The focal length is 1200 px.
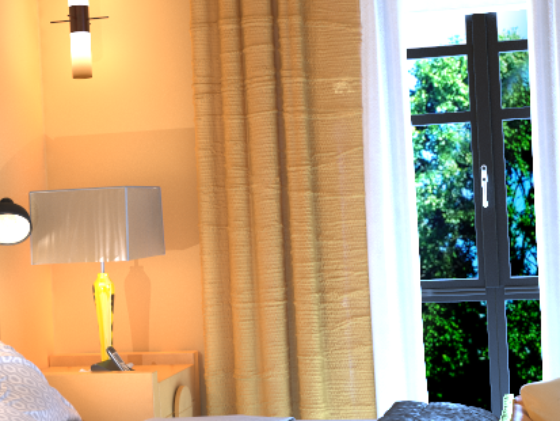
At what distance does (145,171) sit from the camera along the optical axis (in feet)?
17.9

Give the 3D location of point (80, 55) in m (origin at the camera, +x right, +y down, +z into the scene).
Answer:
(-0.88, -0.68, 5.26)

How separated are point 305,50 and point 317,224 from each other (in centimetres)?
75

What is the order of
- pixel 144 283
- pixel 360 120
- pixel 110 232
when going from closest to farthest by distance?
pixel 110 232, pixel 360 120, pixel 144 283

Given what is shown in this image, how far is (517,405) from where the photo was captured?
4.18 meters

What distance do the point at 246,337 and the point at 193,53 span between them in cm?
124

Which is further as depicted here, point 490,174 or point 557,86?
point 490,174

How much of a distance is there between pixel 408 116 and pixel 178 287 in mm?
1288

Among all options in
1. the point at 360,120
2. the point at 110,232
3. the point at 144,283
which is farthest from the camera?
the point at 144,283

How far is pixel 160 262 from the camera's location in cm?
545

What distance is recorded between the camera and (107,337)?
5003 millimetres

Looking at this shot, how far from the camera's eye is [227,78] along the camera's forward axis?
5.14 m

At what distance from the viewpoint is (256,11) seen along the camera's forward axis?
5114 millimetres

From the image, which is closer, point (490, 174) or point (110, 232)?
point (110, 232)

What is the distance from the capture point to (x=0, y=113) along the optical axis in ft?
16.7

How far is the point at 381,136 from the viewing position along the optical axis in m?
5.09

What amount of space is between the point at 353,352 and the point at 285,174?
813 mm

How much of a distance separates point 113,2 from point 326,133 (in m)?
1.20

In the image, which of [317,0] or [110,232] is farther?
[317,0]

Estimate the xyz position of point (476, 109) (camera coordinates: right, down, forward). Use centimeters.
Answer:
(87, -45, 538)

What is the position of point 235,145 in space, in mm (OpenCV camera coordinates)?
(-193, -276, 5141)

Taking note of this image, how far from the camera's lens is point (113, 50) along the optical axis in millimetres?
5477

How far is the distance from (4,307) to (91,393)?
1.90 ft
